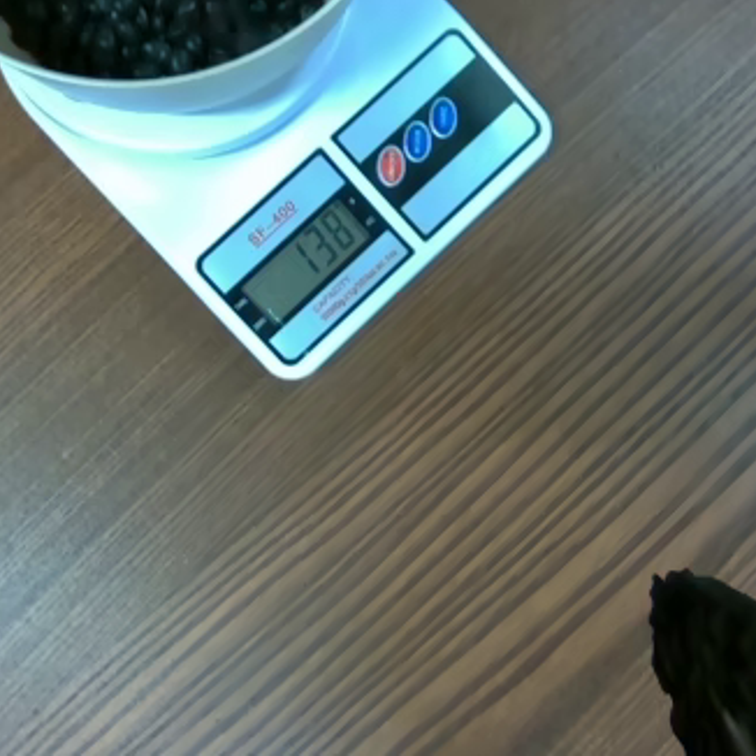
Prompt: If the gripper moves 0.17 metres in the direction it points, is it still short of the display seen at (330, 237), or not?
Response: yes

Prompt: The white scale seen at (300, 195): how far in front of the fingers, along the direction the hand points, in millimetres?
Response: approximately 217 millimetres

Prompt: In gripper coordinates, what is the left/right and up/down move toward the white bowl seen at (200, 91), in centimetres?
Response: left 3.8 centimetres, up 4.0 centimetres

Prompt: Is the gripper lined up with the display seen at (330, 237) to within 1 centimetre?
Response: no

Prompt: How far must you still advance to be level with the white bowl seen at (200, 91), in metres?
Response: approximately 0.167 metres

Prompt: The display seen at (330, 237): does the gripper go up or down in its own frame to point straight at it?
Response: down

